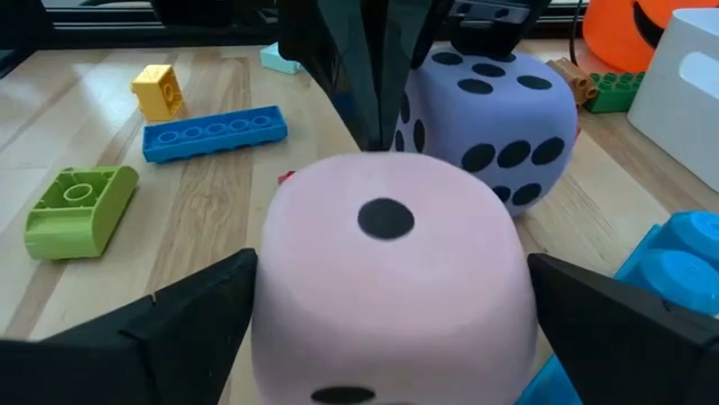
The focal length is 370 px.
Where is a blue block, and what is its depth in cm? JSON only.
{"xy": [178, 140], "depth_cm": 25.2}
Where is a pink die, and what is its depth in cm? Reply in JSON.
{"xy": [396, 321], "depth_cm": 8.1}
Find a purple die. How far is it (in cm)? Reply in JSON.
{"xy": [488, 118], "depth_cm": 16.1}
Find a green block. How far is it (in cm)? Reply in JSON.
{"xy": [73, 218], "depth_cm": 18.4}
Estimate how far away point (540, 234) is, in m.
0.215
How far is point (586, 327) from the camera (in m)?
0.082
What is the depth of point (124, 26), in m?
0.387
